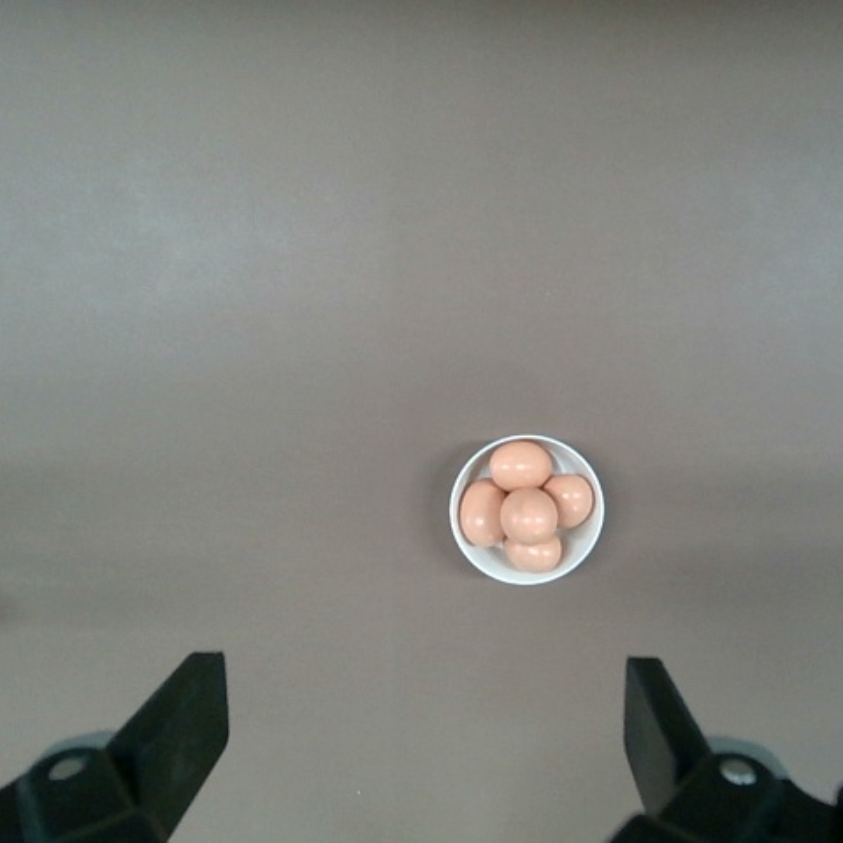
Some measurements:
To be centred horizontally in the shot, must the bowl at [580, 540] move to the right or to the left?
Left
Would the gripper's fingertips be past the bowl at [580, 540] after a 0.6m push forward?
Yes
Along the camera's axes, how far is it from the bowl at [580, 540] to the egg at [520, 464] in each of left/right, up/down and forward/back? I need it in meters.
0.048m to the left, 0.060m up, 0.016m back
